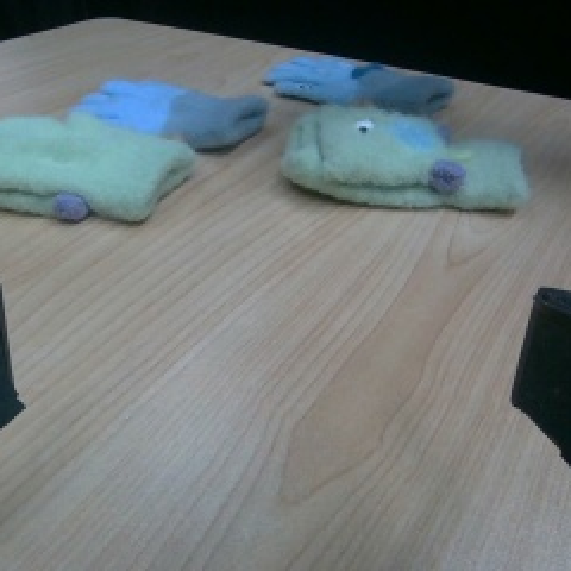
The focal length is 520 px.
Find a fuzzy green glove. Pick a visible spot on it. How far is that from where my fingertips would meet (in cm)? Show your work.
Where the fingertips would meet: at (258, 320), depth ≈ 11.4 cm
Fuzzy green glove: at (369, 155), depth ≈ 24.1 cm
Ahead = object depth - fingertip depth = 24.1 - 11.4 = 12.7 cm
Right of the fingertips ≈ 6.3 cm
Down from the fingertips ≈ -6.8 cm
Distance = √(ahead² + right² + down²) = √(12.7² + 6.3² + (-6.8)²) = 15.7 cm
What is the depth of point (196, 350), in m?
0.177
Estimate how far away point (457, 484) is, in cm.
13.8
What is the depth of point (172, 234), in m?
0.233
